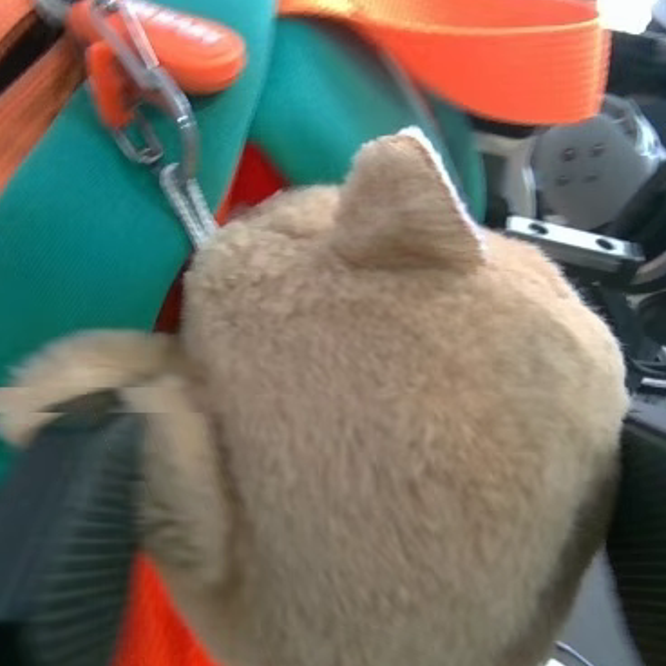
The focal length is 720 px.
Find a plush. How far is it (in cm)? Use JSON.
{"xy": [384, 400], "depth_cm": 8.1}
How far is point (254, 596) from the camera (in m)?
0.09
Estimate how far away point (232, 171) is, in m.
0.12
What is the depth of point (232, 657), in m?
0.09
